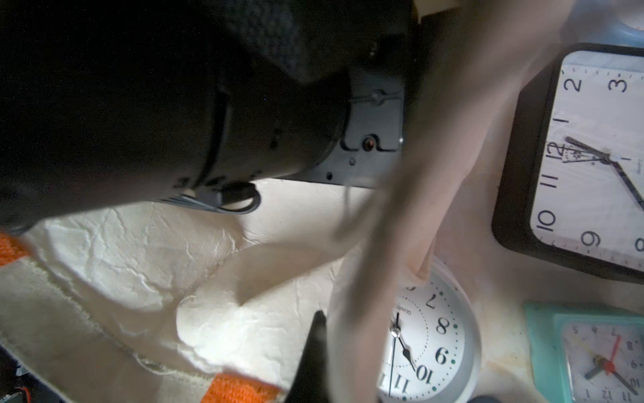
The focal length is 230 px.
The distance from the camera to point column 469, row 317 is 0.151 m.
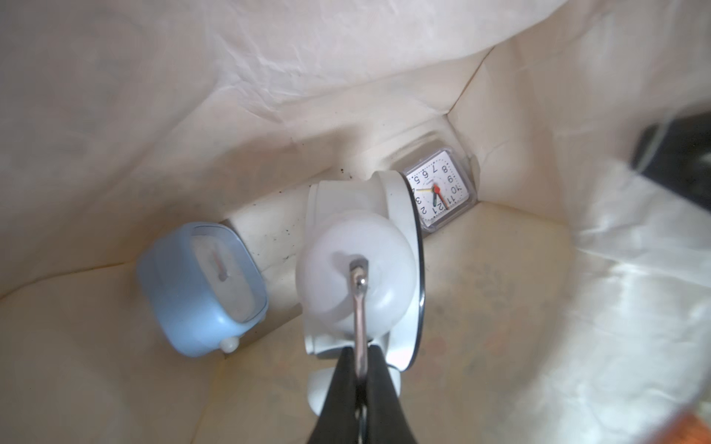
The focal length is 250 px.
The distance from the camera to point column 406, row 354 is 0.121 m.
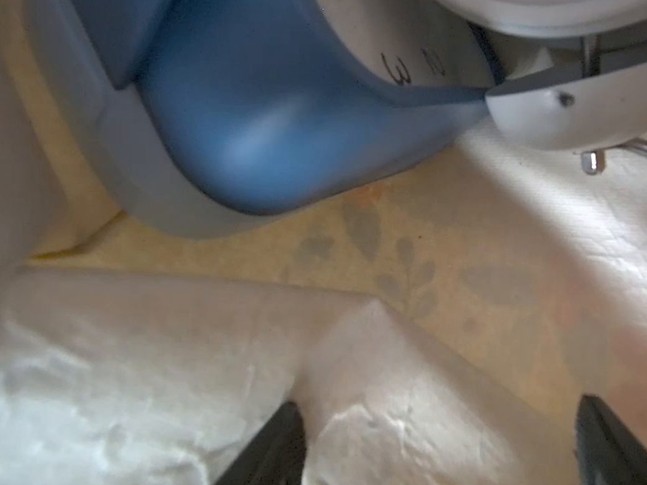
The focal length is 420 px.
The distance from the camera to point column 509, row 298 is 0.157 m.
